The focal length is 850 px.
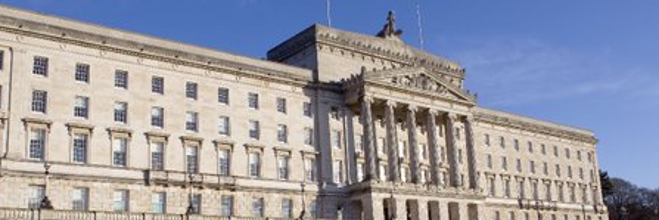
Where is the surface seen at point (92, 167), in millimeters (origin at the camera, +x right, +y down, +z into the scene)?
(-17445, 4229, 62230)

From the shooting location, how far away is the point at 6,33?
199 feet

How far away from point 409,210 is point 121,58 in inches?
1161

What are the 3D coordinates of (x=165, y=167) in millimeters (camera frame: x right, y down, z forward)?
(-12782, 4494, 66360)

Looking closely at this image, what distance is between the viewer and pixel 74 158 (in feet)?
204

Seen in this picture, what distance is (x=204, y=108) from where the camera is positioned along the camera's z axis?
70201 mm

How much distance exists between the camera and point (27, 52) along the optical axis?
6152cm

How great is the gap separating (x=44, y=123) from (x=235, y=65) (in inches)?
714

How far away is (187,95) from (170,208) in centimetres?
993

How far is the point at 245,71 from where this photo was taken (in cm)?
7363

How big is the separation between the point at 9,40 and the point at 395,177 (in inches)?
1404

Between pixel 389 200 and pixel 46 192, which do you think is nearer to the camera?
pixel 46 192

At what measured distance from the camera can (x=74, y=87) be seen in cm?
6334

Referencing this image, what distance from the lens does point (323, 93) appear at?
7948 cm

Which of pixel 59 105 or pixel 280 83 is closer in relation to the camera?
pixel 59 105

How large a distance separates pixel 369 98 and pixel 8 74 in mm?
32078

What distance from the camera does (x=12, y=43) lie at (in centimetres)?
6086

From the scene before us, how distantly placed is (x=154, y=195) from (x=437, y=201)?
89.7ft

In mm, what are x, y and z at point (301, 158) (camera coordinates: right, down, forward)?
(-2487, 4314, 75785)

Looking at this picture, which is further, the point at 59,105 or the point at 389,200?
the point at 389,200

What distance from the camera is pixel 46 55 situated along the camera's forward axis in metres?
62.6
